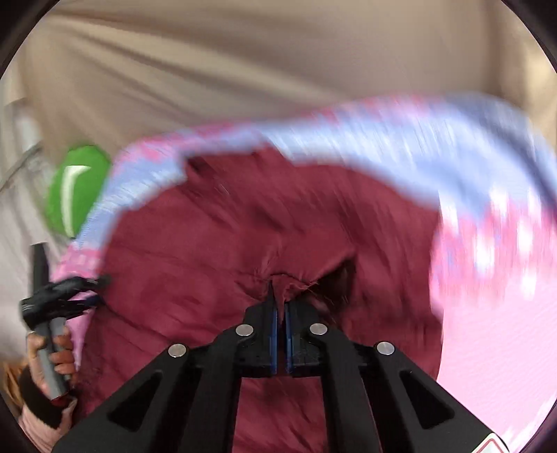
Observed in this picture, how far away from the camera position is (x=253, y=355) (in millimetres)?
70

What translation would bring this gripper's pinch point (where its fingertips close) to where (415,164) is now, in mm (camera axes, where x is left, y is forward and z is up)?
(-212, 146, 150)

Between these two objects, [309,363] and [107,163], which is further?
[107,163]

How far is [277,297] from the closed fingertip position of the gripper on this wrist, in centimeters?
2.5

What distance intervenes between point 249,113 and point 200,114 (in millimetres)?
125

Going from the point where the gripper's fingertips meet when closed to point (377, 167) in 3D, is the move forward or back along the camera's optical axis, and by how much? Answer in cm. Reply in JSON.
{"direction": "forward", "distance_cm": 17.9}

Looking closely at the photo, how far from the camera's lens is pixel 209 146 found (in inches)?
19.66

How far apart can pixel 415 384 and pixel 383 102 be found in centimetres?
48.6

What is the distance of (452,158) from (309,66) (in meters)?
0.30

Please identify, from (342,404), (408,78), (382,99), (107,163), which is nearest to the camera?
(342,404)

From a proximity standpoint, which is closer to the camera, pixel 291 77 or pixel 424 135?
pixel 424 135

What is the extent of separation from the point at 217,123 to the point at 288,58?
0.25 meters

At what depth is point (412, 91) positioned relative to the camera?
0.31 metres

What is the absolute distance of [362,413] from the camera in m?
0.04

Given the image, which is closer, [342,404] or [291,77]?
[342,404]

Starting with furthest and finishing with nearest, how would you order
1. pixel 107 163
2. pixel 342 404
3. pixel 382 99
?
pixel 107 163 > pixel 382 99 > pixel 342 404

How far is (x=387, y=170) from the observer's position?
297 mm

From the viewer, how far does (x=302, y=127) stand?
0.42m

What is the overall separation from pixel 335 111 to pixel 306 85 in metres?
0.09

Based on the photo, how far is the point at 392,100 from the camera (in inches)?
13.53

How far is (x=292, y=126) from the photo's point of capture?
1.411 ft

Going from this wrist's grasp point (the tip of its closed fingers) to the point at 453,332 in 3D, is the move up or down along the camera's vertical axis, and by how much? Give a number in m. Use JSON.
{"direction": "down", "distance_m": 0.065}

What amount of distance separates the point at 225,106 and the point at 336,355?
516 millimetres

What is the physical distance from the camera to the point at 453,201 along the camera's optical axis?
0.723 ft

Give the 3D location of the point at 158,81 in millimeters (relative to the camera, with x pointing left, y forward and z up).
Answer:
(275, 348, 362)

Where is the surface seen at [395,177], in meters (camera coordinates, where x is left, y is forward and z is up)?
(-0.177, 0.286, 0.092)

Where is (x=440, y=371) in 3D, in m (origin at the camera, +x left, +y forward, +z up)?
(-0.165, 0.143, -0.135)
